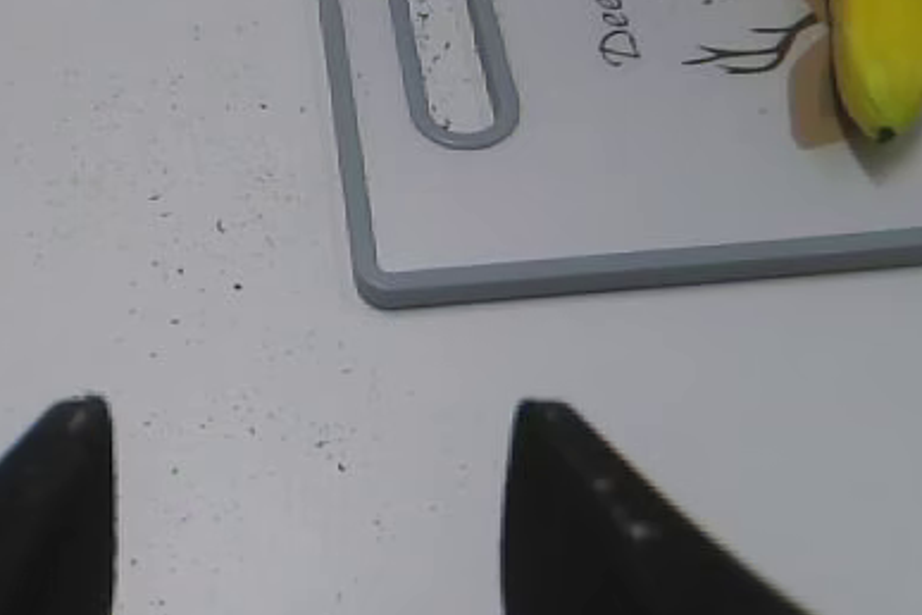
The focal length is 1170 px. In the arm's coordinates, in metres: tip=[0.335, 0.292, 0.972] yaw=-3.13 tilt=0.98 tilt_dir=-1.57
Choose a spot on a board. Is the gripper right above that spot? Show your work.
Board: pixel (568, 189)
Spot straight below the gripper: below the image
Error right in the image ≈ 0.097 m
Error up in the image ≈ 0.190 m
Image right, in the arm's axes = (cos(yaw), sin(yaw)) = (cos(-3.13), sin(-3.13)) = (-1.000, -0.012)
Image up, in the arm's axes = (-sin(yaw), cos(yaw)) = (0.012, -1.000)
Move = error right * image right + error up * image up = 0.097 * (-1.000, -0.012) + 0.190 * (0.012, -1.000) = (-0.095, -0.191) m
Target = tip + move = (0.335, 0.292) + (-0.095, -0.191) = (0.240, 0.101) m
Distance to move = sqrt((-0.095)^2 + (-0.191)^2) = 0.213 m
Lined up (within 0.02 m)? 0.213 >= 0.02, so no
